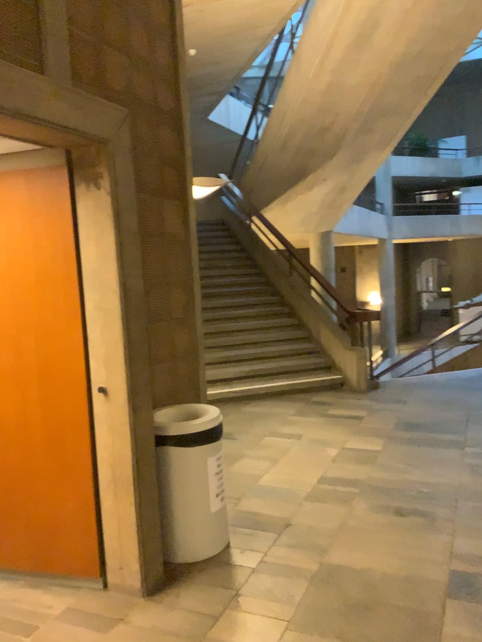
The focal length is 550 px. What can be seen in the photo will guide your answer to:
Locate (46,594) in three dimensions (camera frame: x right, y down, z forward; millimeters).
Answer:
(-925, 1305, 2652)

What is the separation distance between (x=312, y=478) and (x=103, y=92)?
276 centimetres

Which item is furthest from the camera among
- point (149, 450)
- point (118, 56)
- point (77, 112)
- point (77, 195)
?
point (118, 56)

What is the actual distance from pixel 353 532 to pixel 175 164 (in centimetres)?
247

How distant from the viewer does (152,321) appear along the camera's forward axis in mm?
3567

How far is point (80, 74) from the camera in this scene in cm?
270

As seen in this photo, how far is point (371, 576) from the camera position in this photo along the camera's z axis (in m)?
2.64

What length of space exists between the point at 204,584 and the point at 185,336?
1517 millimetres

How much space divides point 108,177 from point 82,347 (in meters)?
0.78

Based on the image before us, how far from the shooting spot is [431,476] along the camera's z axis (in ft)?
12.3

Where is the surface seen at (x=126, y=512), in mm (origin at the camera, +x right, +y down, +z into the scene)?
(-535, 895, 2598)

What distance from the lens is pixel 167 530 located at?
9.43ft

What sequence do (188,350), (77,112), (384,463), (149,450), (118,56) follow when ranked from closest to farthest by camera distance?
1. (77,112)
2. (149,450)
3. (118,56)
4. (188,350)
5. (384,463)

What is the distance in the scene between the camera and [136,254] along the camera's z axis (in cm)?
257

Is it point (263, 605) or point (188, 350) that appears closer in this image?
point (263, 605)

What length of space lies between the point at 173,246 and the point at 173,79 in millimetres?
1062

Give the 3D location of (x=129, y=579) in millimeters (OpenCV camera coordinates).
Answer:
(-532, 1231, 2650)

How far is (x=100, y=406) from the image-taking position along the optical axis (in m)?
2.59

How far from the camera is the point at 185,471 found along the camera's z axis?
2.88 metres

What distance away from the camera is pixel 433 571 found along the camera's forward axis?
265 cm

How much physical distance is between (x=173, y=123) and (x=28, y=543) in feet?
8.41

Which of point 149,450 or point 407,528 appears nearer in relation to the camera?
point 149,450

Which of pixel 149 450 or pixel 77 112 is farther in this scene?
pixel 149 450
